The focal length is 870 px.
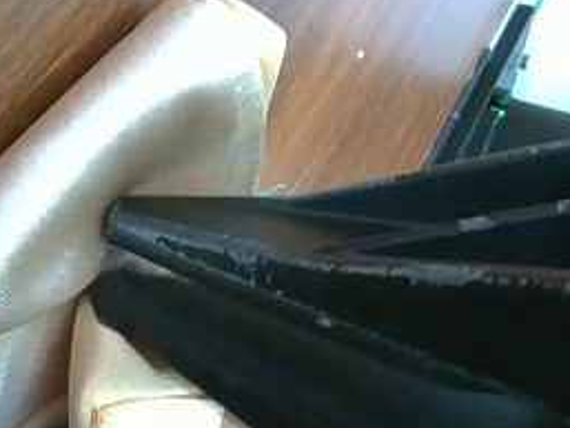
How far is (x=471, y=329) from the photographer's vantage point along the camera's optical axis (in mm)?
99

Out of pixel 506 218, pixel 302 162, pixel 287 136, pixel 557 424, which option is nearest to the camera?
pixel 557 424

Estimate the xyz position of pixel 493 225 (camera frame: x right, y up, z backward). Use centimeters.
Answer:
(2.7, -0.2, -12.3)

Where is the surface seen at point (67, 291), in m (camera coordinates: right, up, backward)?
(-0.031, -0.011, -0.122)

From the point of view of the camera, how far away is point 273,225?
128mm

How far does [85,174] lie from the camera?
0.384ft

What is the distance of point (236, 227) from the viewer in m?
0.124

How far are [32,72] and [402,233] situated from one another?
56mm

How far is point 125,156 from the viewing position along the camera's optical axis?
125 mm

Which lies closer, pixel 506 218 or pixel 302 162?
pixel 506 218

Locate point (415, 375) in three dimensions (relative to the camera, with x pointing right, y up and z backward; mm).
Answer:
(15, -19, -104)

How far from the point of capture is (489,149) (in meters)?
0.530

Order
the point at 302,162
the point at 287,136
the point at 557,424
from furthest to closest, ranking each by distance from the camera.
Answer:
the point at 302,162
the point at 287,136
the point at 557,424

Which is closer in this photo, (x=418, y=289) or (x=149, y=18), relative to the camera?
(x=418, y=289)

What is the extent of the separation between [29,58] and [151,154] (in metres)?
0.025

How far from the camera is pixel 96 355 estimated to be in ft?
0.421

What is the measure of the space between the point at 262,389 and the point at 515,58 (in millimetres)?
495

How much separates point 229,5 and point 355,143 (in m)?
0.153

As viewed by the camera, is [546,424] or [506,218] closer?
[546,424]

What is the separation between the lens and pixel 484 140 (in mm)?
518

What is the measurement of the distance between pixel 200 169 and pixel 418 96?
0.252m

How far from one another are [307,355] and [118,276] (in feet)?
0.111

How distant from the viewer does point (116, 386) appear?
0.443 feet
